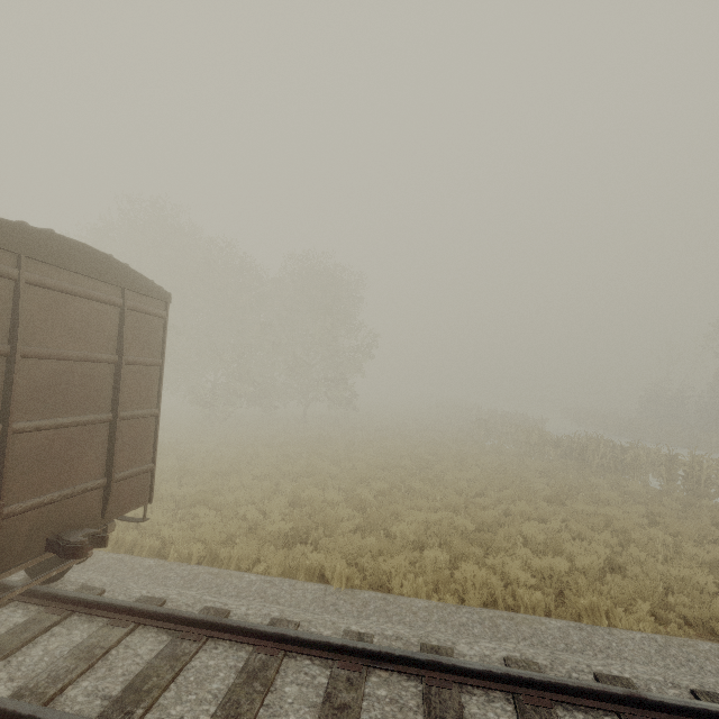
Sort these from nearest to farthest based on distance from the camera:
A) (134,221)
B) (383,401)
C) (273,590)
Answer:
(273,590) < (134,221) < (383,401)

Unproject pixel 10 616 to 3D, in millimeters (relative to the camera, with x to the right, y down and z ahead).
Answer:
(-4749, 3495, 4895)

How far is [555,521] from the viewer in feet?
32.1

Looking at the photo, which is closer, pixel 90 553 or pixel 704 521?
pixel 90 553

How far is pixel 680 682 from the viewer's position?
4.35 m

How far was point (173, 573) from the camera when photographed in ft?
21.0

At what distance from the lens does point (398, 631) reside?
4992 mm

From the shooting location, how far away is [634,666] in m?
4.64

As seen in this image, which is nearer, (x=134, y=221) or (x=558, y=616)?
(x=558, y=616)

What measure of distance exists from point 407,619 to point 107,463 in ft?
16.6

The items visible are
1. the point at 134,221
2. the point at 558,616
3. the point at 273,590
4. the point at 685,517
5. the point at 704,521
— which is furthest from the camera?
the point at 134,221

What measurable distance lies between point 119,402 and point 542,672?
6.62 metres

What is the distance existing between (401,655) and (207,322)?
27.2 meters

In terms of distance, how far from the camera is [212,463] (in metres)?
14.5

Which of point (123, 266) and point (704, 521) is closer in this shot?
point (123, 266)

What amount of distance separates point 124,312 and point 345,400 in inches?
1010

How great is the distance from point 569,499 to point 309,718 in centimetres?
1211

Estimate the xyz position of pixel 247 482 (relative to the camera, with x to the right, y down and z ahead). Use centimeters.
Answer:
(-380, 418, 1223)

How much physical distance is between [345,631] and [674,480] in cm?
1789

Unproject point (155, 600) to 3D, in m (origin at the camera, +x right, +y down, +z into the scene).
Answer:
(-3.00, 3.55, 5.29)

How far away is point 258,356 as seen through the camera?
29141mm

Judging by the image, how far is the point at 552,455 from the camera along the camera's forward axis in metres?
19.0

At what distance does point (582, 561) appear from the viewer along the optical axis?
24.7ft
